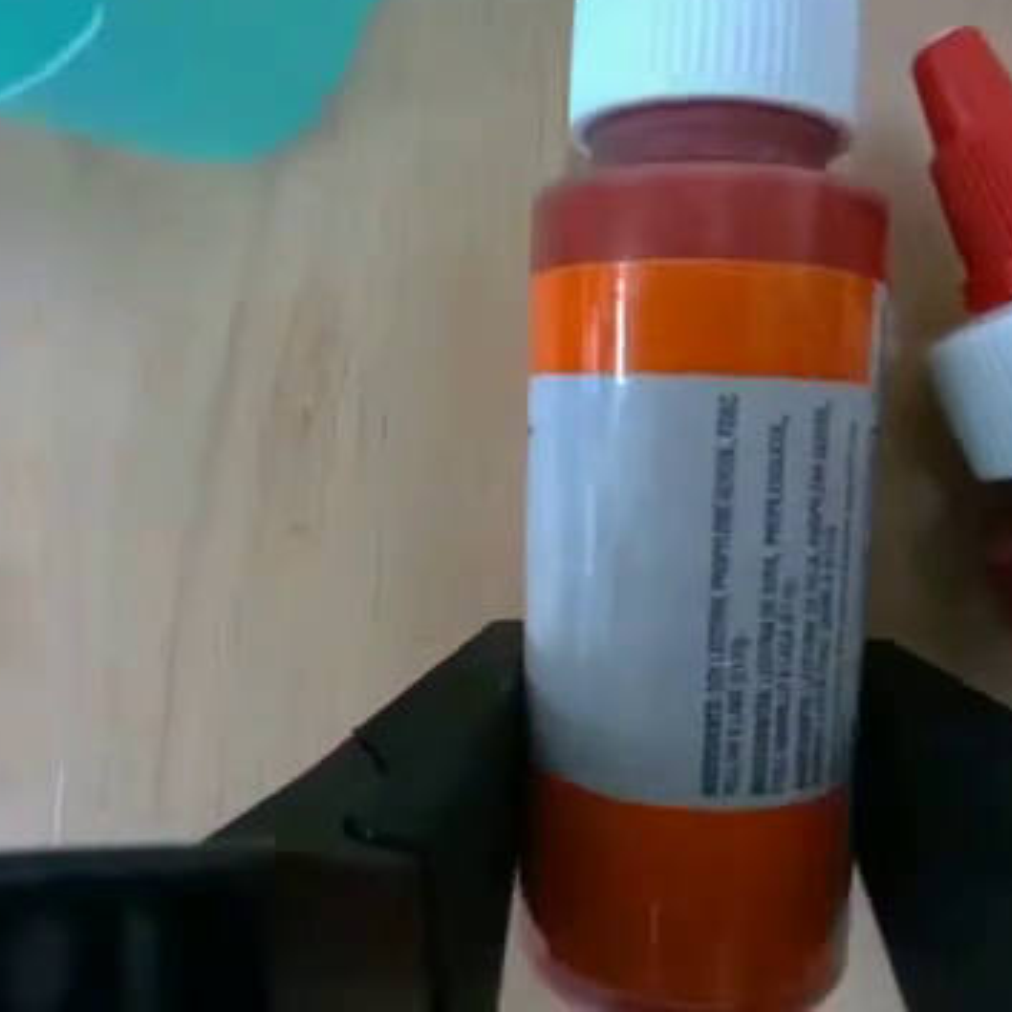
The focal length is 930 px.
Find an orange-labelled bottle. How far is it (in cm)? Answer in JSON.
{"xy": [706, 242], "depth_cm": 7.3}
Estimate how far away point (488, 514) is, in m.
0.112
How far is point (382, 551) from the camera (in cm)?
11.4
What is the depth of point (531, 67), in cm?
10.7
